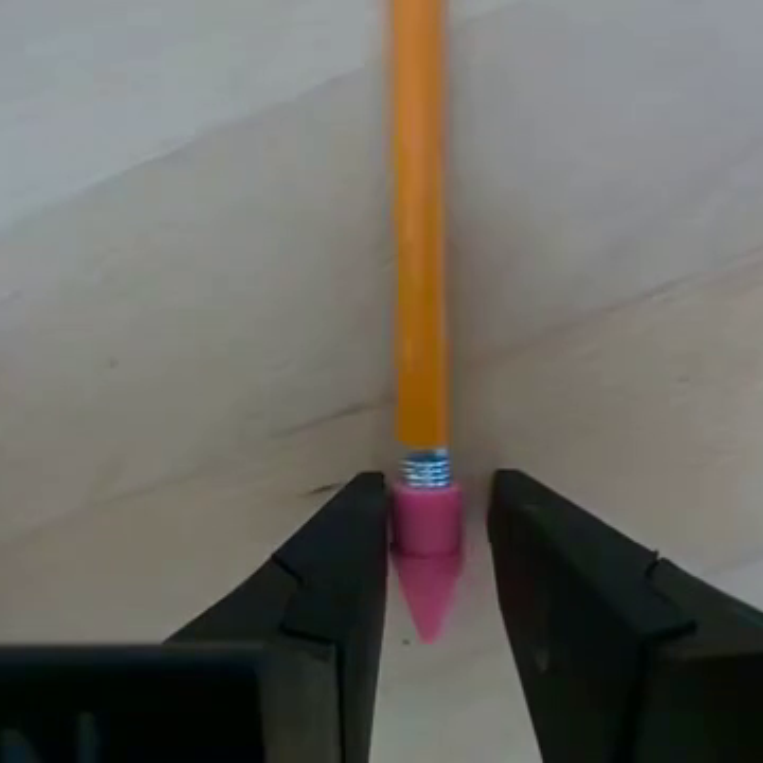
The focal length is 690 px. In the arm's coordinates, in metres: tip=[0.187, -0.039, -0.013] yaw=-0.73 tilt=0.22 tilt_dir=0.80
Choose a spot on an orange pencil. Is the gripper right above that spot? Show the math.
Orange pencil: at (429, 511)
Where the gripper would land: (434, 509)
Gap right in the image ≈ -0.001 m
Gap up in the image ≈ 0.001 m
Image right, in the arm's axes = (cos(yaw), sin(yaw)) = (cos(-0.73), sin(-0.73)) = (0.745, -0.667)
Image up, in the arm's axes = (-sin(yaw), cos(yaw)) = (0.667, 0.745)
Move = gap right × image right + gap up × image up = -0.001 × (0.745, -0.667) + 0.001 × (0.667, 0.745) = (0.000, 0.001) m
New position = tip + move = (0.187, -0.039) + (0.000, 0.001) = (0.187, -0.038) m
Distance to move = √(0.000² + 0.001²) = 0.001 m
Lined up (within 0.02 m)? 0.001 < 0.02, so yes
